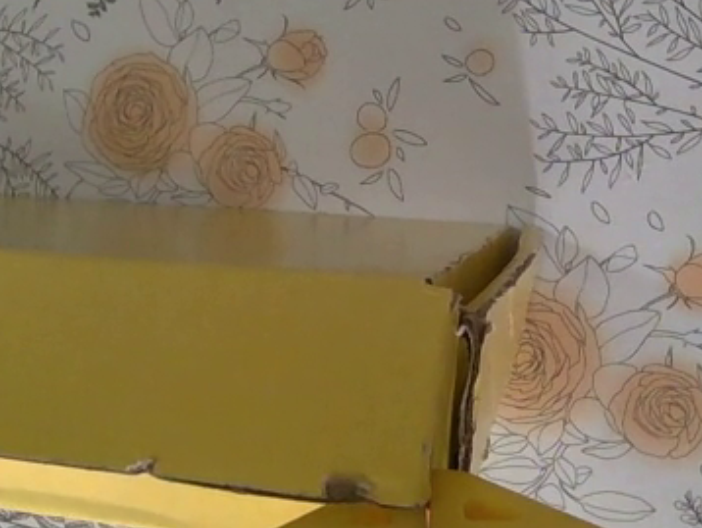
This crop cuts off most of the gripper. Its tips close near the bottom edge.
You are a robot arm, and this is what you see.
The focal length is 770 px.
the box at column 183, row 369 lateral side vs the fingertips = Left.
